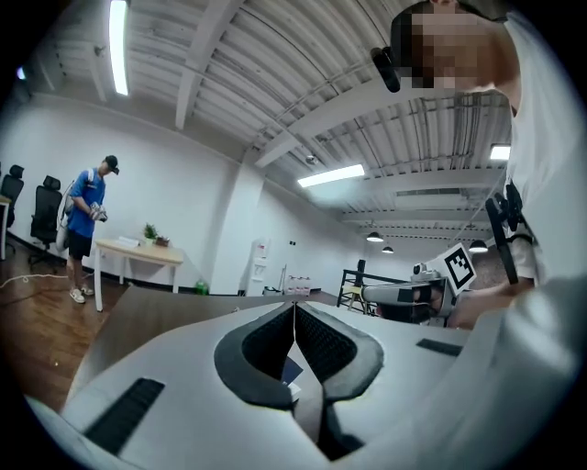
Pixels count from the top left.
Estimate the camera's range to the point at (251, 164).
2502 millimetres
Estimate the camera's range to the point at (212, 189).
2231 millimetres
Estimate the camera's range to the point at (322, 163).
2189 millimetres
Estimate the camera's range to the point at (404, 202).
2627 millimetres
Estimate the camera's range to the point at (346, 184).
3180 millimetres
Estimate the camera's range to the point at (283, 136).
1885 millimetres
